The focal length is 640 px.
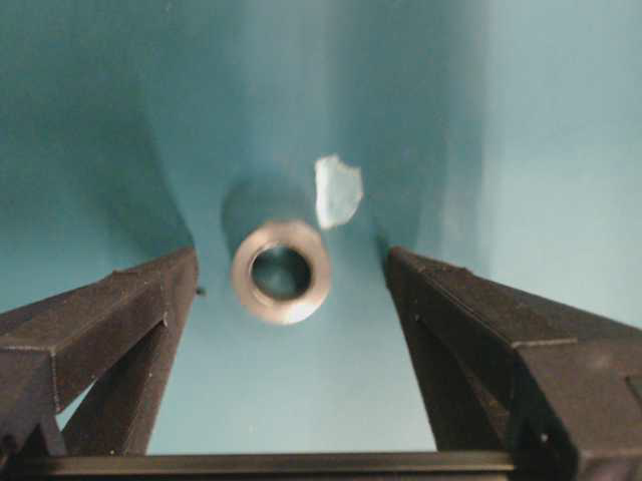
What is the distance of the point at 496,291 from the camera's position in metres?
0.114

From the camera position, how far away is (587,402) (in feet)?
0.244

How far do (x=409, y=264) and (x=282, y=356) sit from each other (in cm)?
4.2

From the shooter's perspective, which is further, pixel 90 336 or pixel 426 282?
pixel 426 282

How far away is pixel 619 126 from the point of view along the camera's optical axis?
152 millimetres

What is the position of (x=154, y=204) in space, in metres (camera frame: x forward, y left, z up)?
(0.155, 0.037, 0.008)

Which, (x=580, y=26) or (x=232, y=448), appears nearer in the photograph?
(x=580, y=26)

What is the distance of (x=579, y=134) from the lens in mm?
152

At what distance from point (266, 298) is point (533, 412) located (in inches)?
3.32

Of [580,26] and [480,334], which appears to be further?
[580,26]

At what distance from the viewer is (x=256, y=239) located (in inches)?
5.85

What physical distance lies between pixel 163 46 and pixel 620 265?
4.86 inches

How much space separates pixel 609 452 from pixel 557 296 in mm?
99

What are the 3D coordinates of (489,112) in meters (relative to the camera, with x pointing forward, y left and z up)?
(0.151, -0.043, 0.029)

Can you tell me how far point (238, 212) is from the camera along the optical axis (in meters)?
0.156

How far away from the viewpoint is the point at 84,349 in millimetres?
94

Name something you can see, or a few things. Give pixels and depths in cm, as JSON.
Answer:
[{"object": "teal mat", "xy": [543, 150], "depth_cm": 15.3}, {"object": "pale blue tape scrap", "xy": [338, 188], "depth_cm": 15.5}, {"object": "small silvery metal washer", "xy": [281, 271], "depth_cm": 15.9}]

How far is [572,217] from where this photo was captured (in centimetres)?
15.7
